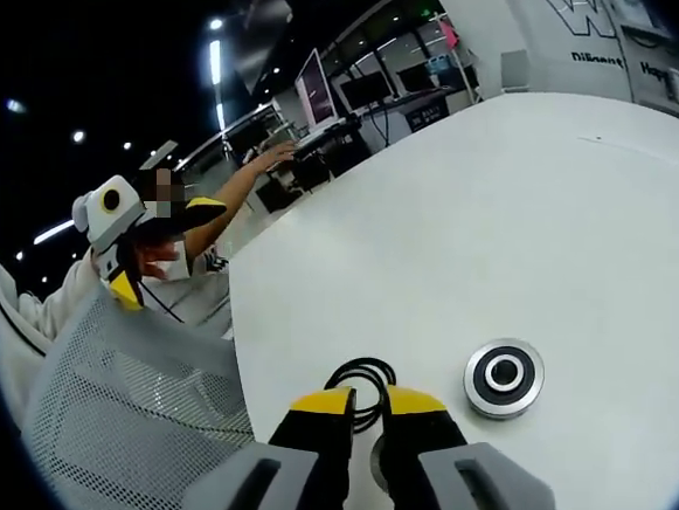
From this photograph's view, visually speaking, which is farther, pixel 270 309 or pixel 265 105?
pixel 265 105

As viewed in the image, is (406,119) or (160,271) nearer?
(160,271)

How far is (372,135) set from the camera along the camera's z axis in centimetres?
208.0

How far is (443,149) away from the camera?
0.409 meters

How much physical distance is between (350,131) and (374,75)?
217.1cm

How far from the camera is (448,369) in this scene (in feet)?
0.402

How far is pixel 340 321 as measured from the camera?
7.90 inches

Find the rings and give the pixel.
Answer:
(367, 380)

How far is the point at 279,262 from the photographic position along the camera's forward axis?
35.5 cm

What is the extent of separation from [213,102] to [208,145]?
3.976ft

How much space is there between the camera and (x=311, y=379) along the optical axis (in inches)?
6.60

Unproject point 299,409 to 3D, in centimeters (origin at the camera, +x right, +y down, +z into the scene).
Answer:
(-1.6, 5.7, 7.8)

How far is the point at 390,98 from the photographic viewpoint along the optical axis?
2.357 metres

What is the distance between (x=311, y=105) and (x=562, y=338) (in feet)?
2.942

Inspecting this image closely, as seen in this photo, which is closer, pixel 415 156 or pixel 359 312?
pixel 359 312

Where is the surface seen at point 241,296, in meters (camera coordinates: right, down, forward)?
(-0.144, 0.058, 0.340)

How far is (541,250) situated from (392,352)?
139mm

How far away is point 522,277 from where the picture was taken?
0.138 m
